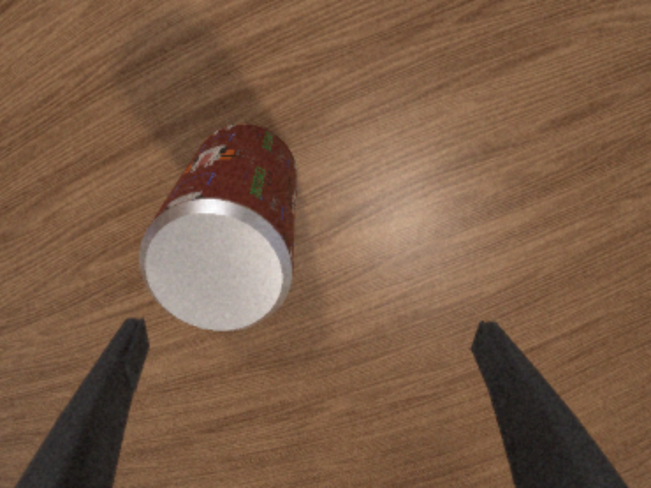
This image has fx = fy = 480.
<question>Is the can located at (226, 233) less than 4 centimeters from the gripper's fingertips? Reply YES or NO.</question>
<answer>NO</answer>
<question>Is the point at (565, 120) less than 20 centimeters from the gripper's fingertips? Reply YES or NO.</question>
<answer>NO</answer>
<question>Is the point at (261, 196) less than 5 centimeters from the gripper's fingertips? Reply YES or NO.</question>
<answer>NO</answer>
